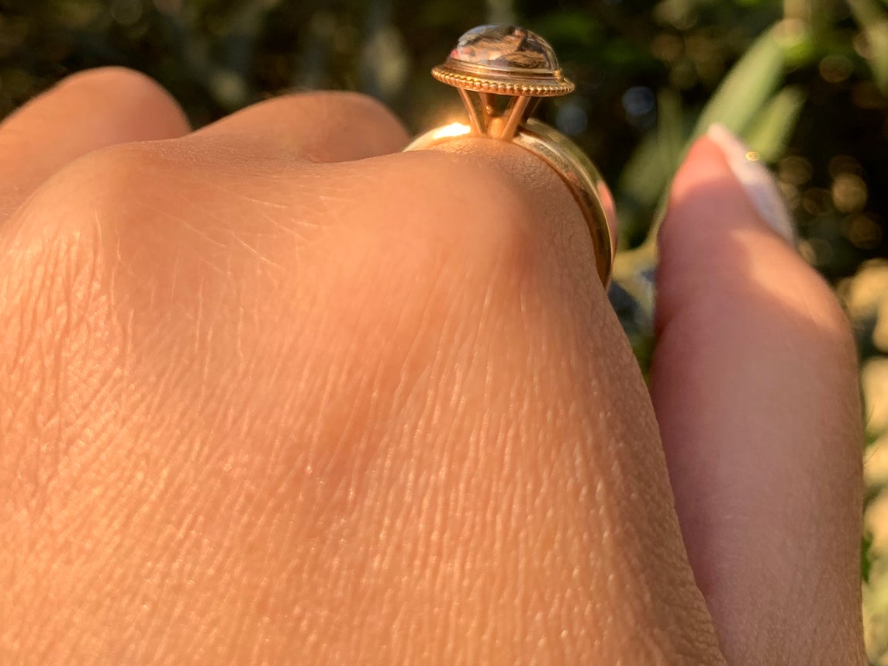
Operator: Judging from the image, how far is the surface at 816,559 from the domed crystal cabochon seen at 505,63, in mm? Digits only.
Robot: 48
Operator: State how much farther from the camera the domed crystal cabochon seen at 505,63 is than the surface at 484,329. (Unit: mm) Digits only.
Robot: 26
Operator: What distance is the surface at 242,193 from the camera at, in mm? Digits only.
Robot: 133
Operator: How far is the surface at 816,559 from me, looking through this camera, in mm? Digits only.
Robot: 128
Operator: Distance of the surface at 746,495 from the lens, in mm? Digits only.
Robot: 130
Operator: Distance between the surface at 746,495 and the surface at 484,329 please
(Unit: mm) Digits only.
Robot: 26
